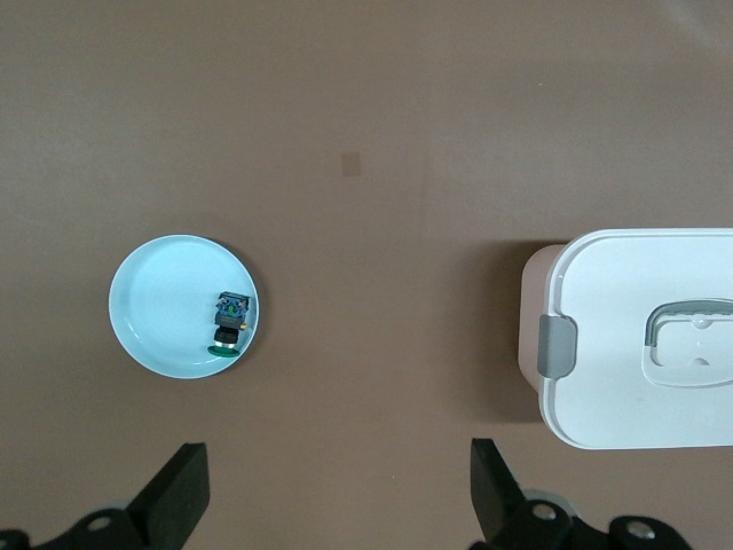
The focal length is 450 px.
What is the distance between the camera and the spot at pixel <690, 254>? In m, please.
0.440 metres.
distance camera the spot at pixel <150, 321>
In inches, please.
It's roughly 22.4 inches from the lens.
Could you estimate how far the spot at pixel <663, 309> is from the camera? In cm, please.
44.9 centimetres.
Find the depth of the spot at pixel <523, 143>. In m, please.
I'd estimate 0.569 metres.
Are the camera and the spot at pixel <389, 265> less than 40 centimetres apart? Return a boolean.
False
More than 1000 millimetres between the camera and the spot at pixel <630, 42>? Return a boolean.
False
